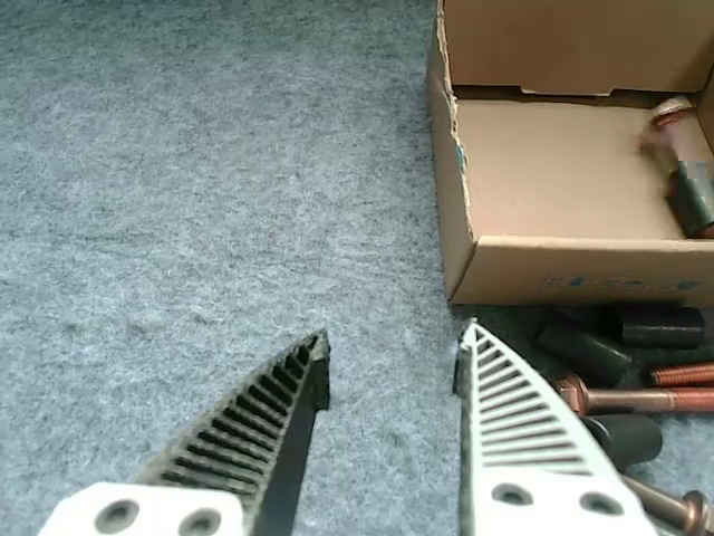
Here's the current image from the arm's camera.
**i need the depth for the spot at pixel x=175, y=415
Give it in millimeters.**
around 194 mm

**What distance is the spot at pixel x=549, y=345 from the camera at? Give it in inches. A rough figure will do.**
around 8 in

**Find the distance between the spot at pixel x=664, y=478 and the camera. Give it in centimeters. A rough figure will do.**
around 19 cm

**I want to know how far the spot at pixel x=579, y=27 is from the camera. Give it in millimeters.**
around 256 mm

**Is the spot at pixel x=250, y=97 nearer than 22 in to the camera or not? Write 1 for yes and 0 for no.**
1

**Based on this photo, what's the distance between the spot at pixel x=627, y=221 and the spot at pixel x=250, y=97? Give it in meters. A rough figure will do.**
around 0.21 m

